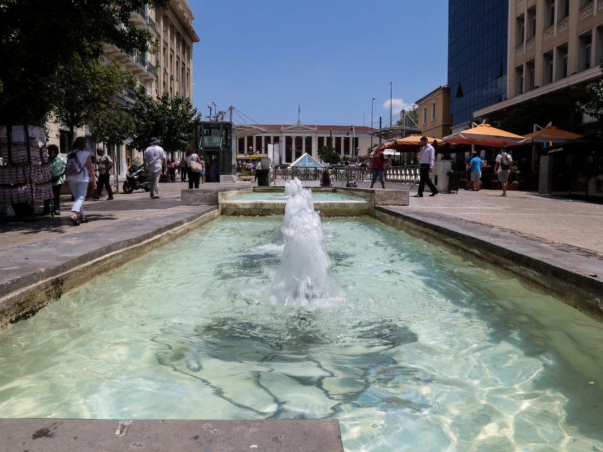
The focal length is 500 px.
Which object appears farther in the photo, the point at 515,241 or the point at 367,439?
the point at 515,241

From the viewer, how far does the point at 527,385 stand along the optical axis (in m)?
2.68

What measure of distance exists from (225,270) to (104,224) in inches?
123

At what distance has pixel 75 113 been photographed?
15.4 meters

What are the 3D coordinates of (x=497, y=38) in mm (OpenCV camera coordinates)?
(13827, -13282, 35069)

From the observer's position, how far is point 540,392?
2576 mm

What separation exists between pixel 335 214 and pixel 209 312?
7357mm

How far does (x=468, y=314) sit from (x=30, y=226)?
21.9 ft

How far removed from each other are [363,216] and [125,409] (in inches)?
365

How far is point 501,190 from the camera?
20916 millimetres

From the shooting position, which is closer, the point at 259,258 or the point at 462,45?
the point at 259,258

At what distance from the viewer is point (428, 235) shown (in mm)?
7344

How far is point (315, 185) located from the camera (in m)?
25.4

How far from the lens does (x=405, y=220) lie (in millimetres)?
8629

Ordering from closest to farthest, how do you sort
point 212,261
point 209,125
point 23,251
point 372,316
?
point 372,316 < point 23,251 < point 212,261 < point 209,125

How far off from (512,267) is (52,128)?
25260 mm

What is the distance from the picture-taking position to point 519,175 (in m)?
21.2

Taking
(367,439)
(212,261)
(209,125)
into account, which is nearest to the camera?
(367,439)

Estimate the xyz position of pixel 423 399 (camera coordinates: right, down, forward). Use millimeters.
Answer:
(612, 869, 2490)

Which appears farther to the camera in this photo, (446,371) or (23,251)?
(23,251)

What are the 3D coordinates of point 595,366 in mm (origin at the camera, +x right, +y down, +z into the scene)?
(1715, 818, 2886)

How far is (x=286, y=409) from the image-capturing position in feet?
7.79

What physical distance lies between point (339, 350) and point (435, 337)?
29.3 inches
